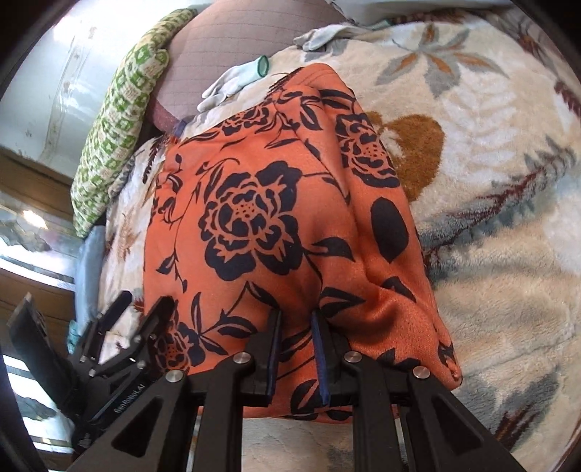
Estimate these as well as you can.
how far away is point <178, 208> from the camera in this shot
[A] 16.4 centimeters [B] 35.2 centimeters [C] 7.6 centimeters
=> [A]
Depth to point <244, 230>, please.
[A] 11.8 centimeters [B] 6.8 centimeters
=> [A]
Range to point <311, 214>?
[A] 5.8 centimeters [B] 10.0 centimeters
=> [B]
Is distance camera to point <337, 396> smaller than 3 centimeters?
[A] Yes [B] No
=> [B]
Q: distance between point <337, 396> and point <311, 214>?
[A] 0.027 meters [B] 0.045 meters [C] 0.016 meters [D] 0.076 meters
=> [D]
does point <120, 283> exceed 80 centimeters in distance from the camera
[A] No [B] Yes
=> [A]
